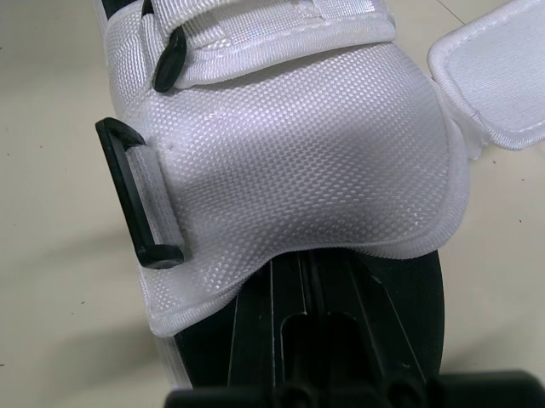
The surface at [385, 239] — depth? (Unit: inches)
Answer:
2.8
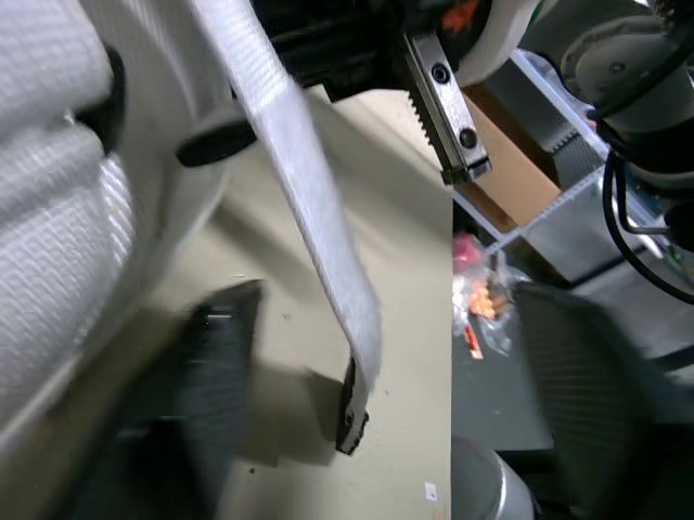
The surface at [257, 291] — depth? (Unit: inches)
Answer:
3.7
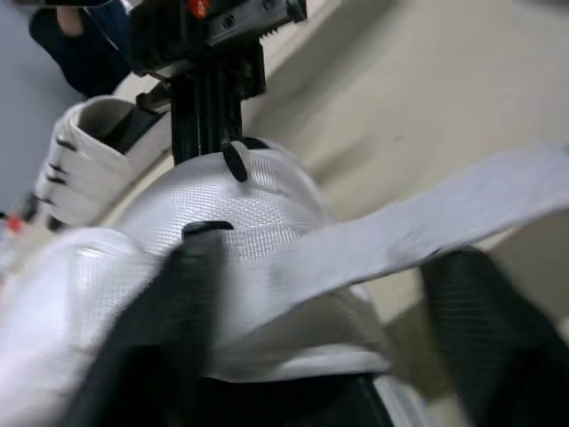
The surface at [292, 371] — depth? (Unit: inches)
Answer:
3.3
